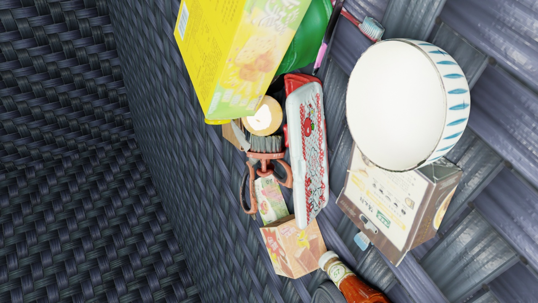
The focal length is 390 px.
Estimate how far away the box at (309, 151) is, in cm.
56.1
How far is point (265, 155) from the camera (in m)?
0.603
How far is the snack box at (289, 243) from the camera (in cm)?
70.4
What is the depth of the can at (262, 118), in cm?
59.9
